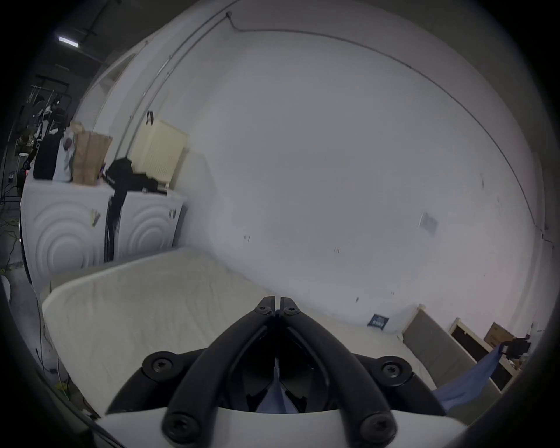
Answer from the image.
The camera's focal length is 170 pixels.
Query: distance from camera to pixel 194,250 in millimetres? No need to be exact. Use a full sentence.
Result: Along the camera's viewing axis, pixel 194,250 is 1154 mm out.
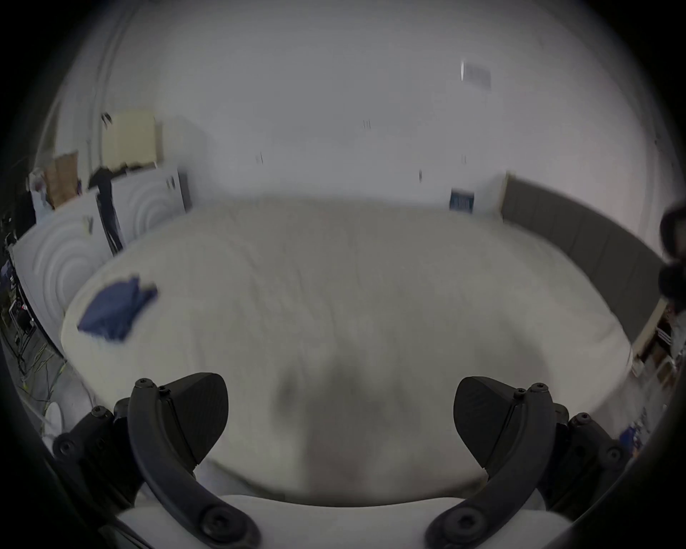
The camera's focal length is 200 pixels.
Query: distance from camera to pixel 333,241 in millimetres? No need to be exact. Use a full sentence.
Result: Along the camera's viewing axis, pixel 333,241 is 578 mm out.
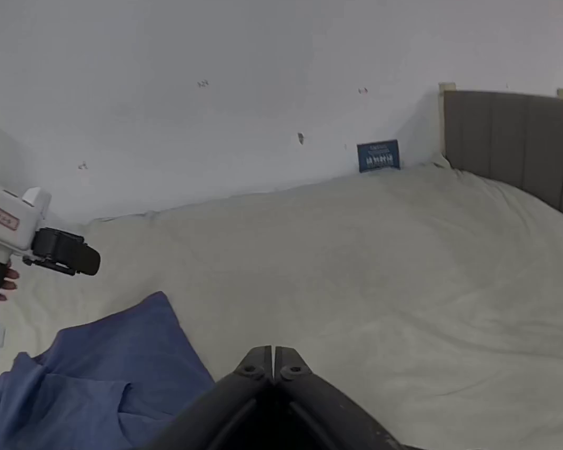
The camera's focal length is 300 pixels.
Query: distance from camera to pixel 65,416 in millimetres? No need to be exact. Use a full sentence.
Result: Along the camera's viewing axis, pixel 65,416 is 304 mm out.
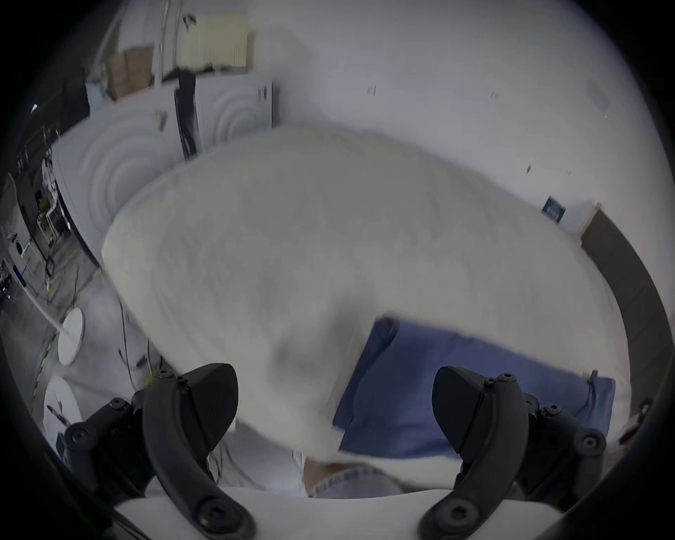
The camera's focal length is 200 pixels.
Query: distance from camera to pixel 266,226 in millimetres? No need to be exact. Use a full sentence.
Result: Along the camera's viewing axis, pixel 266,226 is 318 mm out.
